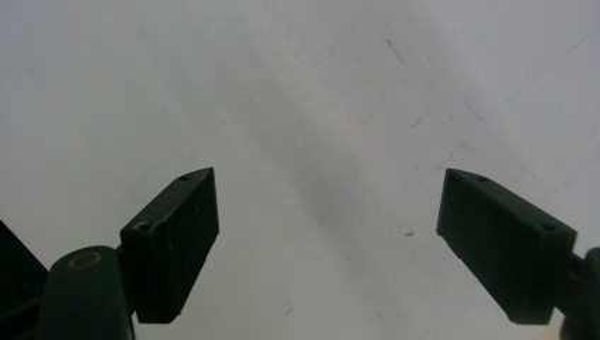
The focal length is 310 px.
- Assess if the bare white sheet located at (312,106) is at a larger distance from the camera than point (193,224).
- yes
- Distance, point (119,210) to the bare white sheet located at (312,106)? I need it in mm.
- 127 millimetres
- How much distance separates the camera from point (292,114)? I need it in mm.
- 168 millimetres
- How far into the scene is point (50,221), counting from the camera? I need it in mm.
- 182 millimetres
